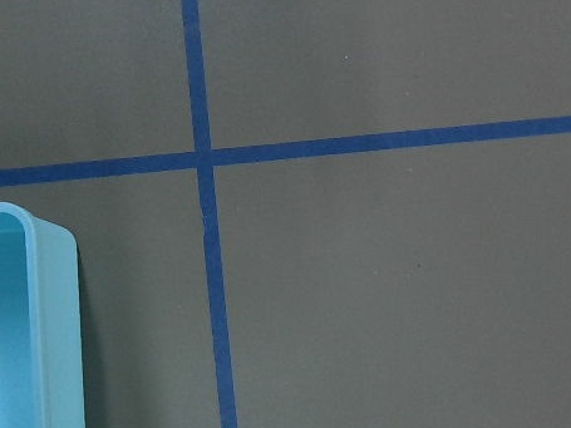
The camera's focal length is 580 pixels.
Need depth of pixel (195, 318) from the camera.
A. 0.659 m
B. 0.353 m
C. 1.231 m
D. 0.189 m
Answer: B. 0.353 m
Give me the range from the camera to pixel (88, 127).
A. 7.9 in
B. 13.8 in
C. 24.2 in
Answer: B. 13.8 in
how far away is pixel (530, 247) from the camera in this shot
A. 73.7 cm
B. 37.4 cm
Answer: B. 37.4 cm
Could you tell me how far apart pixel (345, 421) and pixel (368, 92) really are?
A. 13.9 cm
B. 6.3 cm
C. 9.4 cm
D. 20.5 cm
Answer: D. 20.5 cm
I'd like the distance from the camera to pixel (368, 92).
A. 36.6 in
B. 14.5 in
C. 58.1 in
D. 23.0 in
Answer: B. 14.5 in
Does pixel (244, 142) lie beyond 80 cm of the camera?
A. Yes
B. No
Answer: B. No
